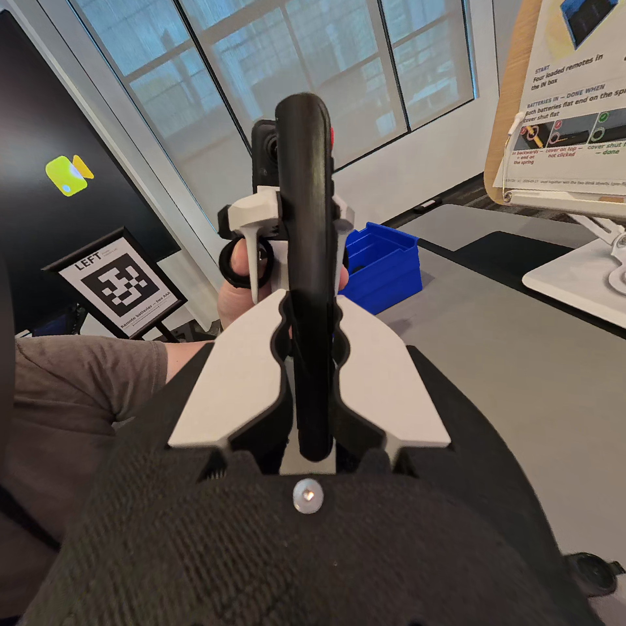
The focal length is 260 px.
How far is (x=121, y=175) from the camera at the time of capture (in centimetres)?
120.6

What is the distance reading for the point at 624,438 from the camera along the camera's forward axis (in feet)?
0.703

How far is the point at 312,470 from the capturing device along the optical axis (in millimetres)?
306

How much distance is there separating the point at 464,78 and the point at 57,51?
3395 mm

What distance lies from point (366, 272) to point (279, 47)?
2.900 m

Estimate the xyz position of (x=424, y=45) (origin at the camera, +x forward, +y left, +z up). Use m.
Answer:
(2.415, -1.027, 2.460)

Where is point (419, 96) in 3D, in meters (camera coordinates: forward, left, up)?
(2.582, -1.050, 2.134)

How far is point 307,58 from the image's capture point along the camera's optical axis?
232.8 cm

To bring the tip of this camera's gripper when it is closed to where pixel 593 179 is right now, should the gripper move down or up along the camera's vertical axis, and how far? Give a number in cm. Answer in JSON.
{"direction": "up", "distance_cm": 11.9}

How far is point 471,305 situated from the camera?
408 millimetres

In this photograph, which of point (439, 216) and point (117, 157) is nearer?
point (439, 216)

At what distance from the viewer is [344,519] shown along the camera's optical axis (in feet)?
0.154

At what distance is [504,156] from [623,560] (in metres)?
0.396

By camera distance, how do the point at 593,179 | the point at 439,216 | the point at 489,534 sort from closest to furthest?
1. the point at 489,534
2. the point at 593,179
3. the point at 439,216

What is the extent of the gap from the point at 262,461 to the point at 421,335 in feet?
0.930

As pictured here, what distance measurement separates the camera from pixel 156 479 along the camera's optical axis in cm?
5.6

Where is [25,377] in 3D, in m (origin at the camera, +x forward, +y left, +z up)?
(0.324, 0.354, -0.079)

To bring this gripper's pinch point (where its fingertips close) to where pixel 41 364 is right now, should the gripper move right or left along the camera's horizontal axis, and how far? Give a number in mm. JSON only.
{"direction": "left", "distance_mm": 351}

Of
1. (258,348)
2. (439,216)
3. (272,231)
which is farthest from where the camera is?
(439,216)

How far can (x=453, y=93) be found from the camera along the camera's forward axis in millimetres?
2615

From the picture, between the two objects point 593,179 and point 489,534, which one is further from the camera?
point 593,179

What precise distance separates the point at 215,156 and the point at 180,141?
31.5 cm

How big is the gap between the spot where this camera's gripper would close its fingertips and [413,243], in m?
0.363

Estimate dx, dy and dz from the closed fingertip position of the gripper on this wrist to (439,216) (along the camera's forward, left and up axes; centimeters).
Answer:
(57.6, -34.8, 25.9)

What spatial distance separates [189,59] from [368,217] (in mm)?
2110

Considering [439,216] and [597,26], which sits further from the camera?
[439,216]

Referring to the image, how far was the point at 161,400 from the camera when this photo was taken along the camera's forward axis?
74 millimetres
